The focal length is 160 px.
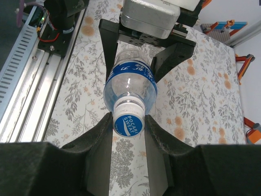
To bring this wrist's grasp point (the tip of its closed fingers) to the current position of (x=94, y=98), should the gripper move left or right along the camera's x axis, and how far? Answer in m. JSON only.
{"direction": "left", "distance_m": 0.101}

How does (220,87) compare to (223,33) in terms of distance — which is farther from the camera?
(223,33)

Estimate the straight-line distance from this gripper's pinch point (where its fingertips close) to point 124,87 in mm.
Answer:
37

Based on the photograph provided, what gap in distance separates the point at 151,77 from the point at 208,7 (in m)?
0.701

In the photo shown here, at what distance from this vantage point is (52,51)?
42.6 cm

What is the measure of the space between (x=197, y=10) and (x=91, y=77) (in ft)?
1.229

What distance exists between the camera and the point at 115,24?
17.1 centimetres

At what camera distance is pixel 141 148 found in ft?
0.239

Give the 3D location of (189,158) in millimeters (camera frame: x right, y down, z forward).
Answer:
(12, 13, 33)

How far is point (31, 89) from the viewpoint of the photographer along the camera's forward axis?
15.27 inches

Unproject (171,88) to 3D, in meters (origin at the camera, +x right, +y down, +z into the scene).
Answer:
(0.141, -0.033, 0.562)

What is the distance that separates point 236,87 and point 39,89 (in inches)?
30.42

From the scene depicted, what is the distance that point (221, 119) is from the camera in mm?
614

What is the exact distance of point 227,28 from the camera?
2.555 feet

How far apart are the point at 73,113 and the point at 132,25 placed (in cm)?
33.3

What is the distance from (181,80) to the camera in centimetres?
59.4

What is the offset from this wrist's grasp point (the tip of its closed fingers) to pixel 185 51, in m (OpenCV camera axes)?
(0.064, -0.071, 0.032)

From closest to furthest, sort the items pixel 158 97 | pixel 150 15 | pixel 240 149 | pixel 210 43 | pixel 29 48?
1. pixel 240 149
2. pixel 150 15
3. pixel 29 48
4. pixel 158 97
5. pixel 210 43

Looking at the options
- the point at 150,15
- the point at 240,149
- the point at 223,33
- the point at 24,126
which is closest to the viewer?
the point at 240,149

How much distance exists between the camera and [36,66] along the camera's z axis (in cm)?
40.7

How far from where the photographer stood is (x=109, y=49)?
0.678 feet

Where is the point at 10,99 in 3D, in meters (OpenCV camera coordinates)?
(-0.277, 0.005, 0.363)

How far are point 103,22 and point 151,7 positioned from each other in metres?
0.071

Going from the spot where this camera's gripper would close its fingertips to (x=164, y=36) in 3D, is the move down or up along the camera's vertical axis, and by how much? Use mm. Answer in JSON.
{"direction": "up", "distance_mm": 70}

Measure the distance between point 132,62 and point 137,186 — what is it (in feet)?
0.481

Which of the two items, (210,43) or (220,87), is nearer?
(220,87)

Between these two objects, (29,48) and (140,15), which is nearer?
(140,15)
